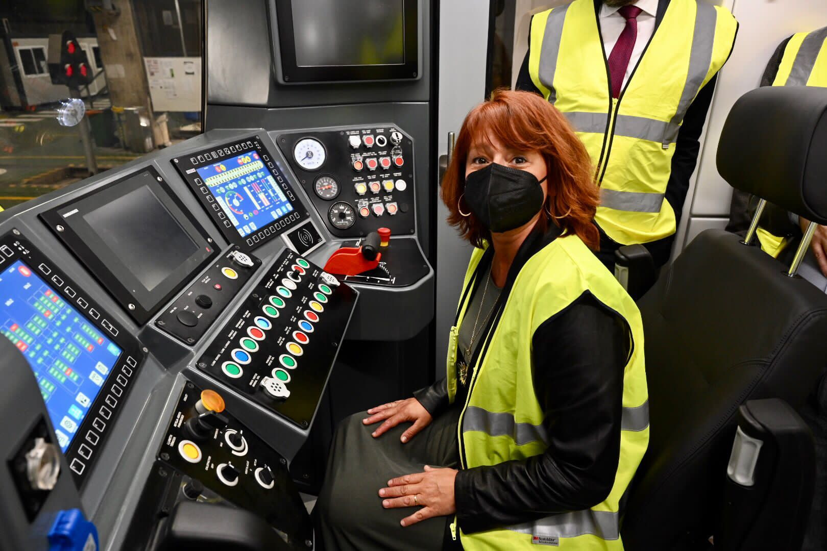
**Question:** What distance separates the black leather jacket at (568, 422) from the camera? Report lengths in feet. Format: JSON
**Answer:** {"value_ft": 3.3}

**Question:** Give me the direct distance from the red control lever at (356, 257) to the black face mask at (503, 197). Report lengths in feet. Format: JSON
**Answer:** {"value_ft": 1.9}

**Question:** Please determine whether the red control lever at (356, 257) is closer to the camera than the gold necklace at (474, 334). Format: JSON
**Answer:** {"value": false}

